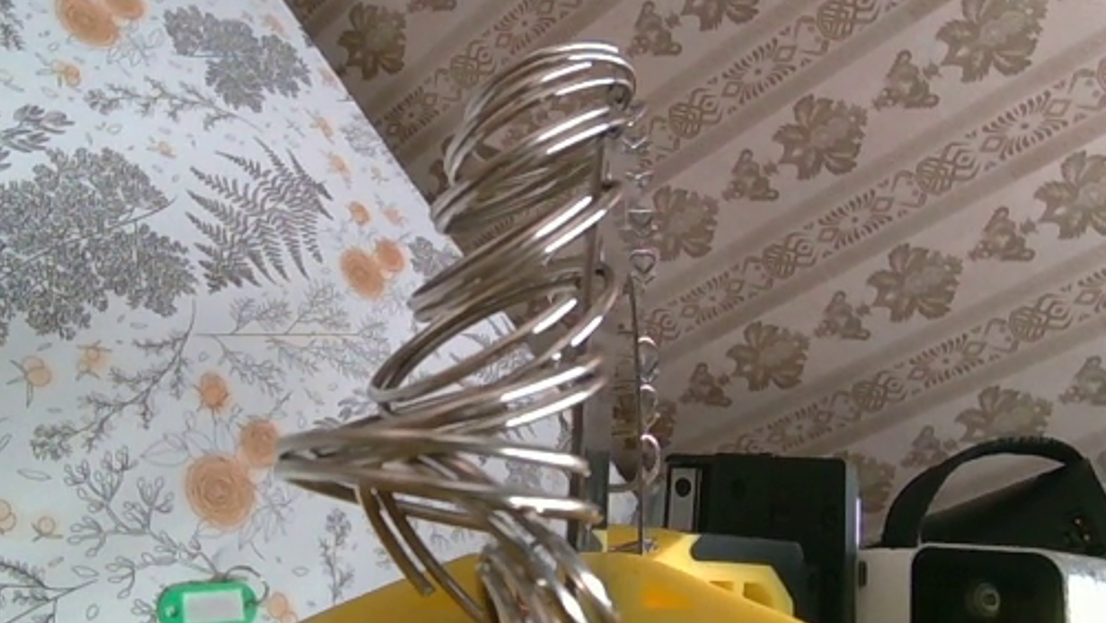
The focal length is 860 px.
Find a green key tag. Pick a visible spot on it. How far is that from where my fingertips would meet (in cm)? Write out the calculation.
Where the fingertips would meet: at (545, 594), depth: about 9.4 cm
Green key tag: at (208, 608), depth: about 40.0 cm
Forward = object depth - fingertip depth = 40.0 - 9.4 = 30.6 cm
Right of the fingertips: about -15.2 cm
Down from the fingertips: about 12.0 cm
Total distance = sqrt(forward^2 + right^2 + down^2) = sqrt(30.6^2 + (-15.2)^2 + 12.0^2) = 36.2 cm
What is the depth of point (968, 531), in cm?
27.8
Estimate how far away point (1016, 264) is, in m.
0.660
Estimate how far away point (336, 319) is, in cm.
57.6
